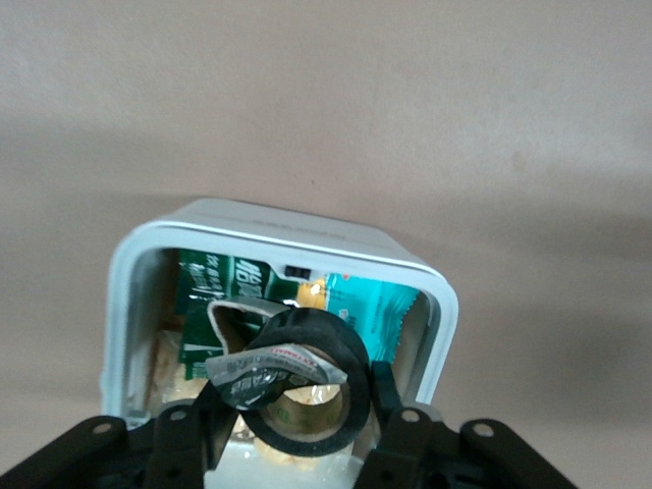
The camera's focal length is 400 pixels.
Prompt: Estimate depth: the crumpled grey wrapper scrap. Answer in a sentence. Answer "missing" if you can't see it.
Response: The camera sees the crumpled grey wrapper scrap at a depth of 125 mm.

